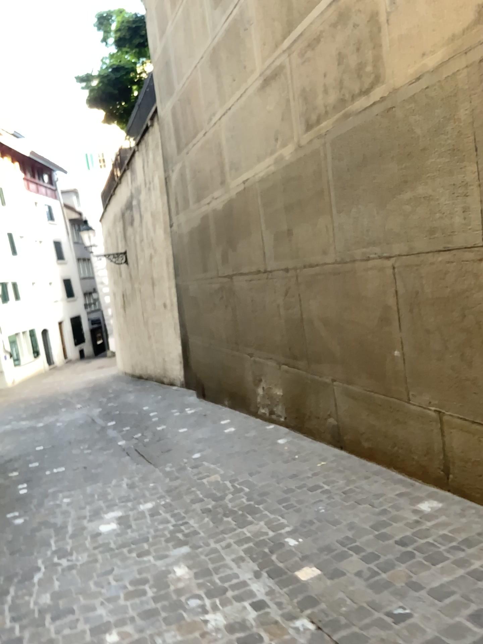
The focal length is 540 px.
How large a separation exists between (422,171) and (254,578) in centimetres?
222

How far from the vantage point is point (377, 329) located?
3.55m

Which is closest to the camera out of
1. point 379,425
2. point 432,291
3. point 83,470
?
point 432,291

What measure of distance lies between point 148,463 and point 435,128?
364 cm

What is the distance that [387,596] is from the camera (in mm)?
2221

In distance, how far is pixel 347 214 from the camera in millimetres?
3656

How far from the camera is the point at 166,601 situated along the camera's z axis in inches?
97.0

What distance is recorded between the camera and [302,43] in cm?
390

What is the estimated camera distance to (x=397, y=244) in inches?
126

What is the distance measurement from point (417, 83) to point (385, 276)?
43.9 inches

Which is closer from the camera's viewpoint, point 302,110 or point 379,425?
point 379,425

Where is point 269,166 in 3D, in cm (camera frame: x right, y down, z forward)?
(25, -131, 475)

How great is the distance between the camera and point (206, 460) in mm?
4688

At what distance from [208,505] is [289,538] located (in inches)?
33.7

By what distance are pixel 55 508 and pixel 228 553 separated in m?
1.76

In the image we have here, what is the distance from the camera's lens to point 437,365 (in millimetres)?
3023

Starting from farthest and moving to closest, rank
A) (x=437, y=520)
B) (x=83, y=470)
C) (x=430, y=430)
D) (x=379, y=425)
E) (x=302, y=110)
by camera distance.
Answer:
(x=83, y=470)
(x=302, y=110)
(x=379, y=425)
(x=430, y=430)
(x=437, y=520)

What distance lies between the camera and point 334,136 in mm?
3648

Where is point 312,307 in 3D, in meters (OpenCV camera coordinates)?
(0.58, -0.07, 4.39)

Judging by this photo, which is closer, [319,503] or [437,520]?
[437,520]

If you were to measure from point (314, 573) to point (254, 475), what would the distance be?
1.58 m

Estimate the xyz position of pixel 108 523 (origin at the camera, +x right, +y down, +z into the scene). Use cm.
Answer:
(-87, 136, 354)

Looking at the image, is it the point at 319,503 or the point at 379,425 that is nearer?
the point at 319,503
